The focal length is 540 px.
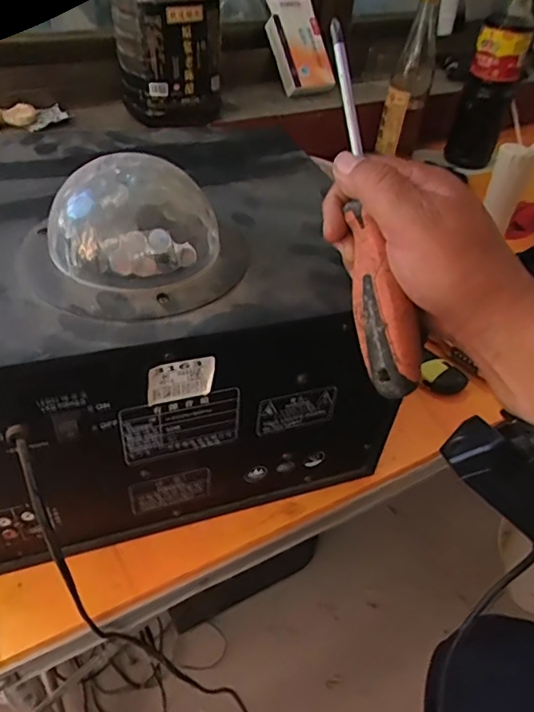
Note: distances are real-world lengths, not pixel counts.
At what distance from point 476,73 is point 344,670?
3.136ft

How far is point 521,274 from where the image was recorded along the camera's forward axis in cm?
26.9

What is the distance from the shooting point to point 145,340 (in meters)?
0.279

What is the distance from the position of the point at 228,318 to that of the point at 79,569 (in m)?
0.218

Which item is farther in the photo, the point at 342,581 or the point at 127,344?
the point at 342,581

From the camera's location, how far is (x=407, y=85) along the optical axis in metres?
0.806

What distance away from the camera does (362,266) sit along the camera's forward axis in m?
0.294

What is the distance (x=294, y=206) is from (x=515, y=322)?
19.5 centimetres

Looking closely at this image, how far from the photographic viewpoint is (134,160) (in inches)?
11.87

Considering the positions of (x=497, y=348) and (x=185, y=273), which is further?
(x=185, y=273)

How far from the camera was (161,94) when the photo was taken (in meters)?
0.671

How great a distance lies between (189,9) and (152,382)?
51.8 cm

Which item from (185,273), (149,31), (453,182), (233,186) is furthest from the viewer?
(149,31)

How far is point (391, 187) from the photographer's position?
0.877 feet

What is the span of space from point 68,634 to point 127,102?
64.0 cm

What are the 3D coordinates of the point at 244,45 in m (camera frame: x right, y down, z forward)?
(-0.034, -0.465, 0.813)

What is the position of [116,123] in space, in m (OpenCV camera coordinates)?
(-0.198, -0.305, 0.714)

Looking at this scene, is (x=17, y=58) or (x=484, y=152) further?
(x=484, y=152)

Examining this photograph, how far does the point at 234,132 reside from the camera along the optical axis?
50.0 cm

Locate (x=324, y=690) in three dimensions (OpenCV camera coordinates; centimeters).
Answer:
(8.5, 49.4, 80.4)

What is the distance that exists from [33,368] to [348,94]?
0.714 feet

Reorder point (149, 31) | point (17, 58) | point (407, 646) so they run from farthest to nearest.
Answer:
point (407, 646)
point (17, 58)
point (149, 31)

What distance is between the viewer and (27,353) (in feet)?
0.868
